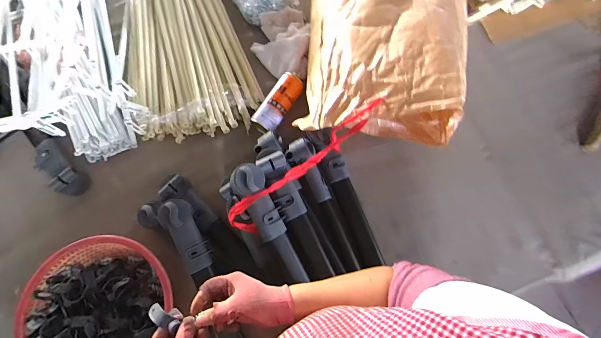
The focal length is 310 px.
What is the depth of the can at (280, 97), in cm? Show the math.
Edges: (297, 76), (261, 126)
Actual span ≈ 16.0 cm
Span in pixels = √((297 - 261)² + (126 - 76)²) = 62 px
Depth = focal length · actual span / span in pixels = 310 · 16.0 / 62 = 80.0 cm
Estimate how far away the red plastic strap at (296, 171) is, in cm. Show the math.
Edges: (244, 231), (379, 98)
Actual span ≈ 40.7 cm
Span in pixels = √((379 - 244)² + (231 - 98)²) = 190 px
Depth = focal length · actual span / span in pixels = 310 · 40.7 / 190 = 66.4 cm
